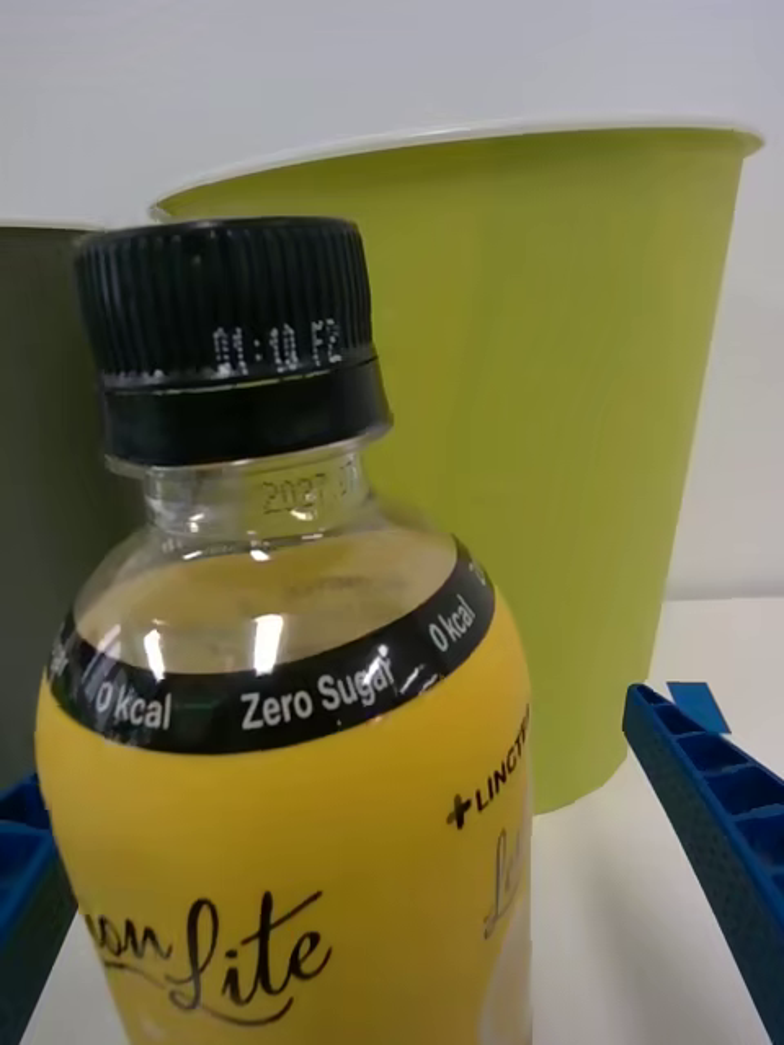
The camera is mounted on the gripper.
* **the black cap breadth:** 28 mm.
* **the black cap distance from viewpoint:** 57 mm.
